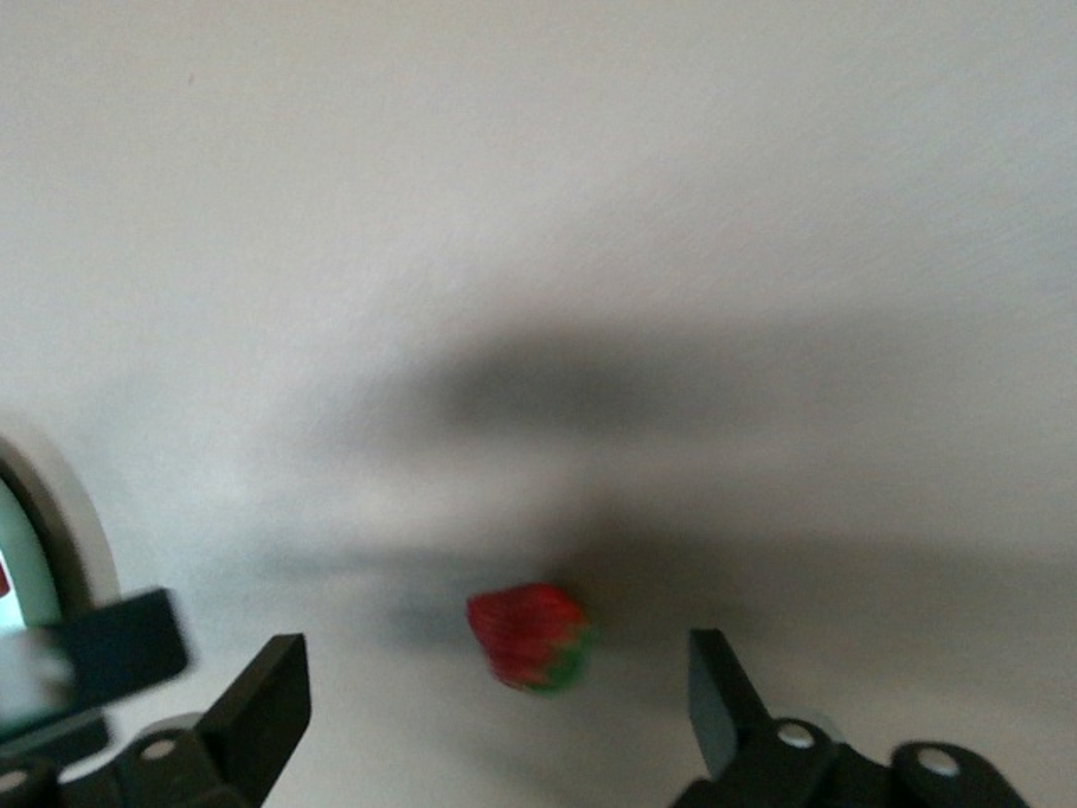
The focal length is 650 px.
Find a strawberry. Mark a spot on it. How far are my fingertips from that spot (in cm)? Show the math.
Where the fingertips would meet: pixel (499, 643), depth ~ 16.4 cm
Strawberry: pixel (532, 635), depth ~ 19.8 cm
Forward = object depth - fingertip depth = 19.8 - 16.4 = 3.4 cm
Right of the fingertips ~ 0.8 cm
Down from the fingertips ~ 1.0 cm
Straight-line distance = sqrt(forward**2 + right**2 + down**2) = sqrt(3.4**2 + 0.8**2 + 1.0**2) = 3.6 cm
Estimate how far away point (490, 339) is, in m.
0.20
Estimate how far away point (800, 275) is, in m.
0.16
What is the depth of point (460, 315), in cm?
20.8
